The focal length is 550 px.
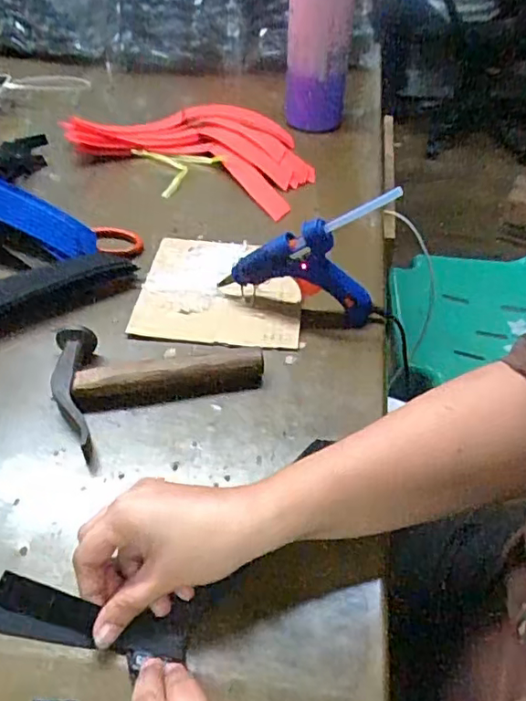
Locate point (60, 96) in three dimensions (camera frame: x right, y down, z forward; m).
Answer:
(-0.321, -0.404, 0.880)

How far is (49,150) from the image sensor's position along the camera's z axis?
0.719 m

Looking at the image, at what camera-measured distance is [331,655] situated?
1.055ft

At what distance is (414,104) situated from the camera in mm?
1625

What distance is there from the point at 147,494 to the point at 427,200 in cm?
204.3

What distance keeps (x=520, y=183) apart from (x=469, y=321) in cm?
109.5

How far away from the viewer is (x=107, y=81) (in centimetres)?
100.5

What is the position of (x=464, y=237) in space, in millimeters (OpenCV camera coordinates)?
(742, -415, 2042)

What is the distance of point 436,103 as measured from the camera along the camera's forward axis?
5.355ft

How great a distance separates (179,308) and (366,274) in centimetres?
74.5

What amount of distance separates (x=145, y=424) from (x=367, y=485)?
183mm

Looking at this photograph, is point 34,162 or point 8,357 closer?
point 8,357

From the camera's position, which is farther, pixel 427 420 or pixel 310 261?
pixel 310 261

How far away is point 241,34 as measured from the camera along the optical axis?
1.004 m

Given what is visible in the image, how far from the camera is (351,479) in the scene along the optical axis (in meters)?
0.342

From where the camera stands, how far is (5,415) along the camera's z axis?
0.442 m

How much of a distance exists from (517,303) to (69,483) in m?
0.904

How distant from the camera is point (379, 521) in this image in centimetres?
34.9

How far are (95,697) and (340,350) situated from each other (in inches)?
12.51

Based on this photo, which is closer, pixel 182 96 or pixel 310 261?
pixel 310 261

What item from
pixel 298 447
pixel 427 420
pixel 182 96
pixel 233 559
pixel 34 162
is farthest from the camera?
pixel 182 96

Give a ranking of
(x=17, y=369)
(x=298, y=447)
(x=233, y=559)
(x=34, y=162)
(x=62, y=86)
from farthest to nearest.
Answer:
(x=62, y=86) > (x=34, y=162) > (x=17, y=369) > (x=298, y=447) > (x=233, y=559)

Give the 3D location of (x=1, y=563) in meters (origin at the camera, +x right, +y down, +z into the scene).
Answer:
(-0.166, 0.135, 0.352)
